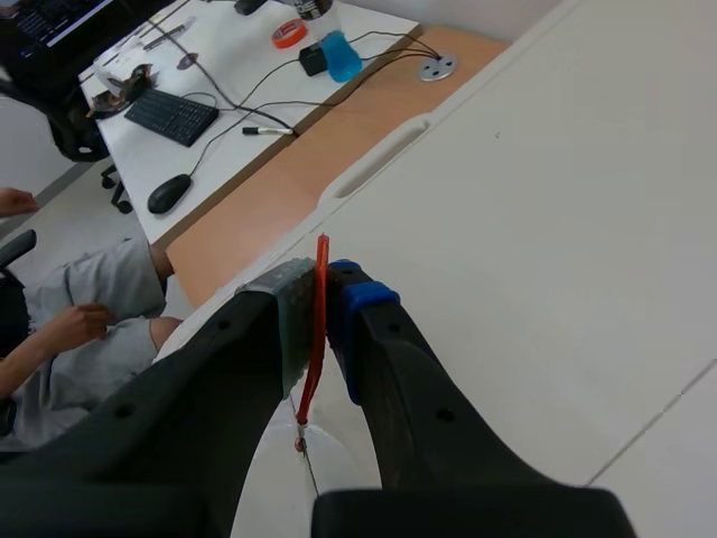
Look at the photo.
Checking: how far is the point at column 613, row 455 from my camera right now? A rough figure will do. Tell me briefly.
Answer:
I'd estimate 203 millimeters.
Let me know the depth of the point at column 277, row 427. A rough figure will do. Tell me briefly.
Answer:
The depth is 278 millimeters.
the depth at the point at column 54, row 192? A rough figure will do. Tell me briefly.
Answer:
2839 millimeters, roughly.
